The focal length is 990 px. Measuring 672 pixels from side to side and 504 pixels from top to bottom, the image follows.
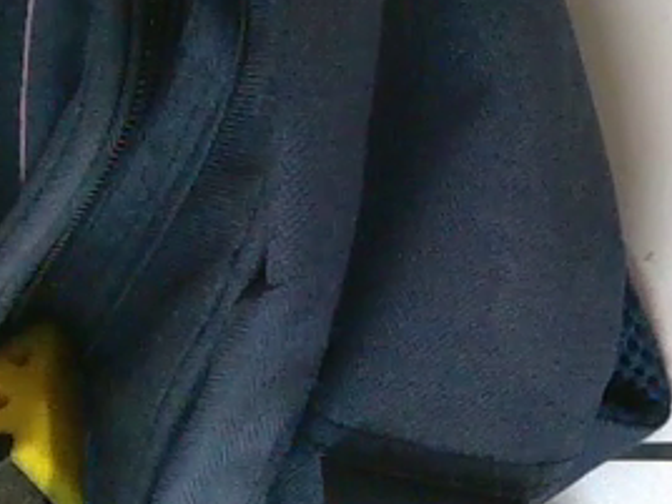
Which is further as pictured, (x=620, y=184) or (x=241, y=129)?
(x=620, y=184)

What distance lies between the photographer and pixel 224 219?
15.9 cm

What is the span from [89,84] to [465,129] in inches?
2.37

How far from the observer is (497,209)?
0.165 m

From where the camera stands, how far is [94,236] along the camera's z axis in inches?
6.99

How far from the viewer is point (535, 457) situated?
0.594 ft

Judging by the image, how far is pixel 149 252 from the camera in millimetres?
175

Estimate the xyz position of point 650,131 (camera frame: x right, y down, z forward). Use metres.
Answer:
(0.061, -0.023, 0.186)

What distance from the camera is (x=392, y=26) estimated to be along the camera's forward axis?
0.538ft

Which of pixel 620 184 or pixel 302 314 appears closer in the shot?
pixel 302 314

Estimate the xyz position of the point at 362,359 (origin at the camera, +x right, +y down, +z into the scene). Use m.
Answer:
(0.005, 0.019, 0.173)

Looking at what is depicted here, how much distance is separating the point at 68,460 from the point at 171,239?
0.058 m

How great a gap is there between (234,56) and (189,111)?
1.2 cm

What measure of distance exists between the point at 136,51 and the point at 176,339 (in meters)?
0.048

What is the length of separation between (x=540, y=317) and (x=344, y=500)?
0.152 feet

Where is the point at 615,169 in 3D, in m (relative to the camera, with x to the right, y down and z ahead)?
(0.056, -0.016, 0.192)

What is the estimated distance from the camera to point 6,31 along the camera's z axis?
0.229 m

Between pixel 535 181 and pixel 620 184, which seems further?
pixel 620 184

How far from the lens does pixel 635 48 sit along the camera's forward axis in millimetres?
184

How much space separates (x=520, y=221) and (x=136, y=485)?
0.085m

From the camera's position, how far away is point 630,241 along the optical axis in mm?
194
